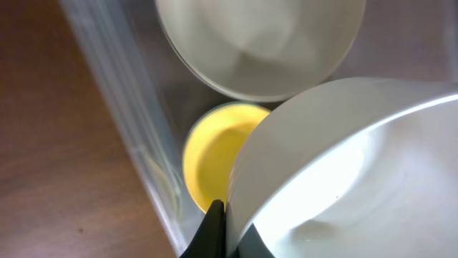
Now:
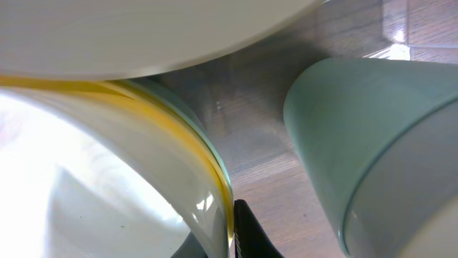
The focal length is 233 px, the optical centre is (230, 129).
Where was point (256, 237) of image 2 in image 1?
on the gripper
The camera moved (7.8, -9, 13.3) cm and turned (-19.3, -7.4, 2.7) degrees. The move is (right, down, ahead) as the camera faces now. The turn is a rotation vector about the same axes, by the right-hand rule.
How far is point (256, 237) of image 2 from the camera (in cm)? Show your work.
Match in image 1: it moves with the camera, so can't triangulate
Depth by eye ≈ 6.3 cm
